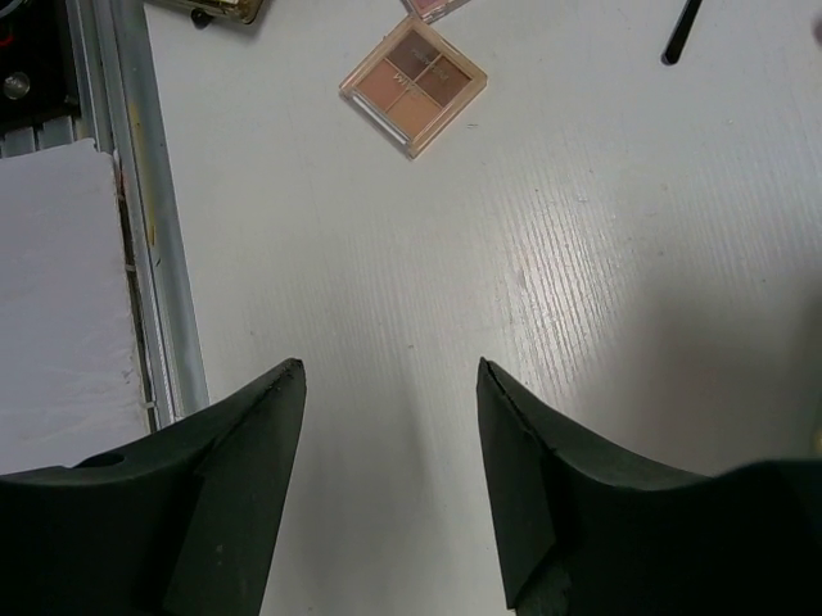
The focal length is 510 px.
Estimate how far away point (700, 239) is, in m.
0.295
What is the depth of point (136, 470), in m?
0.069
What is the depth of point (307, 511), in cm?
30.6
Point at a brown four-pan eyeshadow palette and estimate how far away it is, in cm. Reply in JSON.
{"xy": [415, 82], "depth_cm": 31.9}
